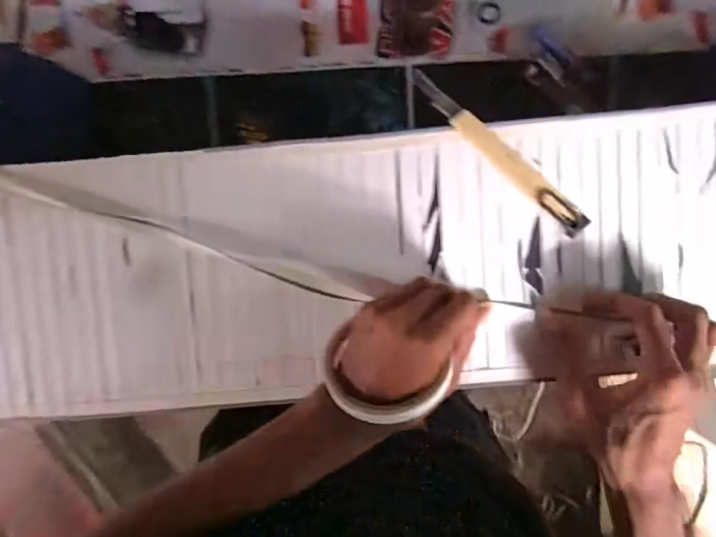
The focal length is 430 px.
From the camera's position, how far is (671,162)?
1.043 feet

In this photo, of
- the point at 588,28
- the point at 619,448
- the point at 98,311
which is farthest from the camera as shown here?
the point at 588,28

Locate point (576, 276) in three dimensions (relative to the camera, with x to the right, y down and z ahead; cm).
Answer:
(17.3, 0.6, 33.1)

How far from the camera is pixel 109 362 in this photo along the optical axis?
363mm

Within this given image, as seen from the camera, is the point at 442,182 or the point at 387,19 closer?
the point at 442,182

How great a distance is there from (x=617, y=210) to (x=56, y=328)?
456 millimetres

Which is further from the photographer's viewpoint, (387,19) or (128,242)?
(387,19)

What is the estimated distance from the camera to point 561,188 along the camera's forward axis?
325mm

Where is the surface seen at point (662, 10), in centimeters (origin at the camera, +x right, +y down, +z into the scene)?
(33.2, -28.2, 44.2)

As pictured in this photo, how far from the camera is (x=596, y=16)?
1.431 feet

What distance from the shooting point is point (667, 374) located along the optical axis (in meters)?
0.268

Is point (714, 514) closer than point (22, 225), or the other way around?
point (22, 225)

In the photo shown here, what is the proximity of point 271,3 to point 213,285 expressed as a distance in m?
0.321

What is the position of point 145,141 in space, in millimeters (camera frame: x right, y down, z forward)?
(-231, -139, 477)

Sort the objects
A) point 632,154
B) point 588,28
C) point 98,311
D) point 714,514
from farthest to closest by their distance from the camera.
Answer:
point 714,514 → point 588,28 → point 98,311 → point 632,154

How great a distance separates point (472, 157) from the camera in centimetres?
32.7

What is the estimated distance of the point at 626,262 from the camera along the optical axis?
1.075ft

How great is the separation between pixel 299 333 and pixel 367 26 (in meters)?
0.337

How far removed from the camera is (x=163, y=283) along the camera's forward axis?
13.85 inches

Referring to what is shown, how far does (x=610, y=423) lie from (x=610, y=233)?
0.141 meters

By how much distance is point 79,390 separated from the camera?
36.4 cm

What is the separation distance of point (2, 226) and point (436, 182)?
34.0 centimetres

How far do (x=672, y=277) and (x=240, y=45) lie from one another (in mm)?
473
